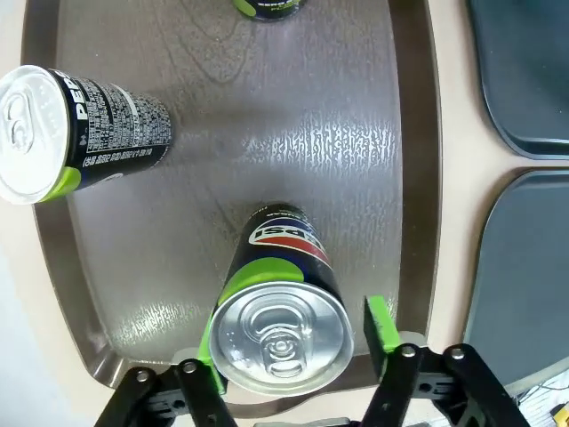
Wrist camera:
Does the camera see the spot at pixel (117, 372) at a greater distance than the can seen at (280, 266)?
yep

When you look at this picture and think about how far things are from the camera, which would you say is nearer, the spot at pixel (468, 317) or the spot at pixel (222, 191)?
spot at pixel (222, 191)

Find the distance between the spot at pixel (408, 83) and the camera. Measure in millimetres. Digits only.
192

